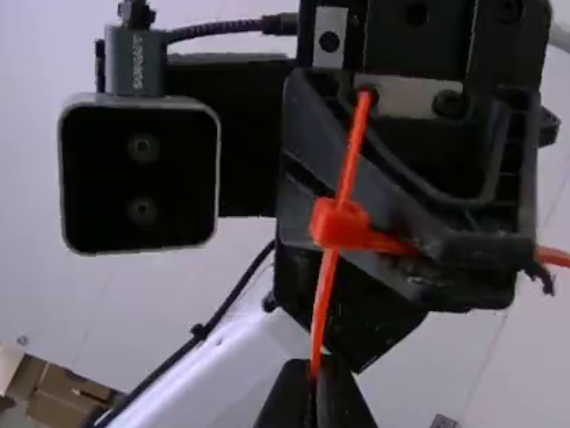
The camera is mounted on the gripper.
Looking at this photo, what's the depth of the point at (482, 367)?
1) 475 mm
2) 146 mm
3) 263 mm
4) 857 mm

4

I'd like the distance from the camera to the point at (31, 139).
1) 824 mm
2) 583 mm

1

How far is the point at (135, 101) away from the point at (31, 139)?
1) 770 mm
2) 466 mm

1

At what distance from the camera does the point at (318, 91) appear?
1) 126 mm
2) 66 mm

1

Compare the depth of the point at (523, 324) and the point at (285, 64); which is closer to the camera?
1) the point at (523, 324)
2) the point at (285, 64)

2

